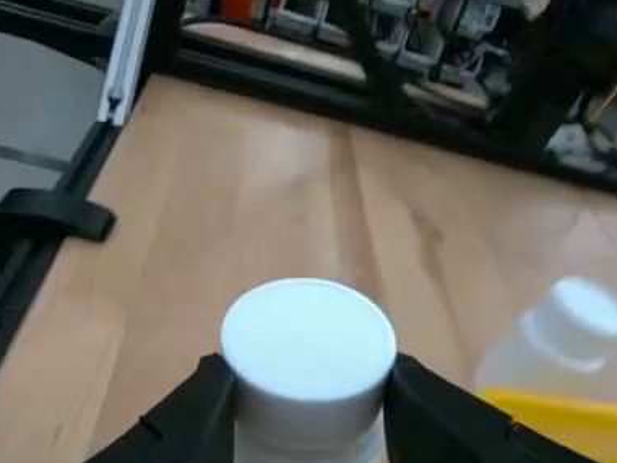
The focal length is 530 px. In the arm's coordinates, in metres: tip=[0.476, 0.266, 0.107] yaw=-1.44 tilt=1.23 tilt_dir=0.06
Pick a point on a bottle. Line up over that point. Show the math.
Bottle: pixel (307, 335)
Spot straight below the gripper: (304, 375)
Offset right in the image ≈ -0.002 m
Offset up in the image ≈ 0.002 m
Image right, in the arm's axes = (cos(yaw), sin(yaw)) = (cos(-1.44), sin(-1.44)) = (0.130, -0.991)
Image up, in the arm's axes = (-sin(yaw), cos(yaw)) = (0.991, 0.130)
Move = offset right * image right + offset up * image up = -0.002 * (0.130, -0.991) + 0.002 * (0.991, 0.130) = (0.002, 0.002) m
Goal = tip + move = (0.476, 0.266) + (0.002, 0.002) = (0.478, 0.268) m
Distance to move = sqrt(0.002^2 + 0.002^2) = 0.003 m
Lined up to begin with (within 0.02 m)? 0.003 < 0.02, so yes
